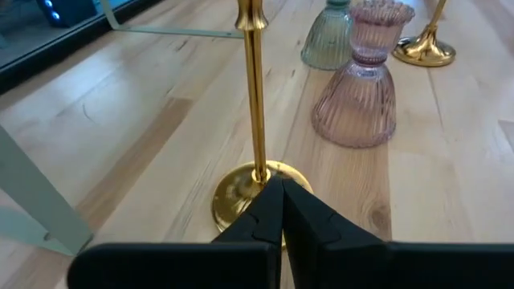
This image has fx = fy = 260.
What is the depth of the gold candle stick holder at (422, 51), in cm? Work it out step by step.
True span ~ 4.7 cm
Edges: (423, 31), (452, 61)
Span in pixels = sqrt((452 - 423)**2 + (61 - 31)**2) = 42 px
Distance = focal length * true span / span in pixels = 260 * 4.7 / 42 = 29.1 cm
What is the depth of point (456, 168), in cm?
18.9
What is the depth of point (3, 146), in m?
0.105
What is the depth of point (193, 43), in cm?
36.8
